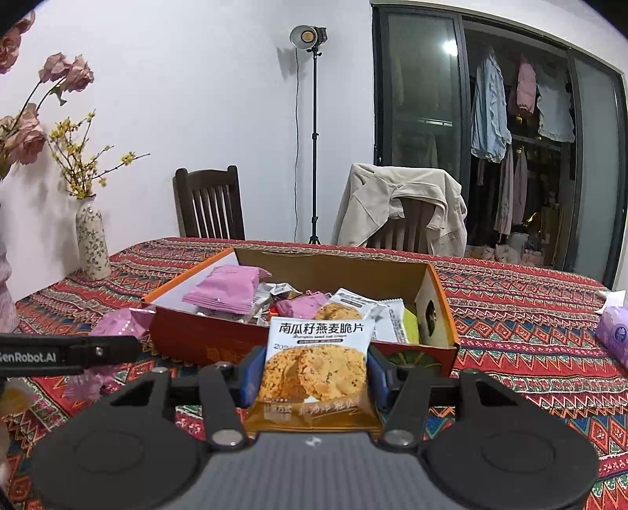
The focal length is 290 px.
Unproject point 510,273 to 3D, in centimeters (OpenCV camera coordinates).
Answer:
(46.4, -2.3, 57.8)

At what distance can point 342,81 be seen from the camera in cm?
160.3

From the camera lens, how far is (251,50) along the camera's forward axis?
1162 mm

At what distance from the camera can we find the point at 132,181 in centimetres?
72.5

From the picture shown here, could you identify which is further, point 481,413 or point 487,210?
point 487,210

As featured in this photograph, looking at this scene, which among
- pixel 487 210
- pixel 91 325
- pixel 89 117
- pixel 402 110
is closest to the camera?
pixel 91 325

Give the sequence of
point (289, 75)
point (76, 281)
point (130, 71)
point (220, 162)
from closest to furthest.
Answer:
point (76, 281) → point (130, 71) → point (220, 162) → point (289, 75)

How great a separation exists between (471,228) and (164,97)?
10.363 ft

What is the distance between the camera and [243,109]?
1223mm

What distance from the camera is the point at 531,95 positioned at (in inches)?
63.16

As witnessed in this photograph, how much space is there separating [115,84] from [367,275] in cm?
87.5

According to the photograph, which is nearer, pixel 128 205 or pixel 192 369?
pixel 192 369

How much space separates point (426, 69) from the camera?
1.557 metres

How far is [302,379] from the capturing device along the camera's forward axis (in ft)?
0.399

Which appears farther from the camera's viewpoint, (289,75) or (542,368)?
(289,75)

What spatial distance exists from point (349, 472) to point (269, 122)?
5.696ft

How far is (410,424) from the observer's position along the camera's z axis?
6.1cm

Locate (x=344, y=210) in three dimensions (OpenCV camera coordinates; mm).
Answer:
(133, -324, 1280)

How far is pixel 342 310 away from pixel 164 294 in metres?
0.213

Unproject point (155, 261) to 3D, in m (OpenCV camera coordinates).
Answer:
(-0.396, -0.053, 0.648)

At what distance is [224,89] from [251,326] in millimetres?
1261

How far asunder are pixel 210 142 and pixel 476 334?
3.816 ft

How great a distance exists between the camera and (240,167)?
128.7 centimetres
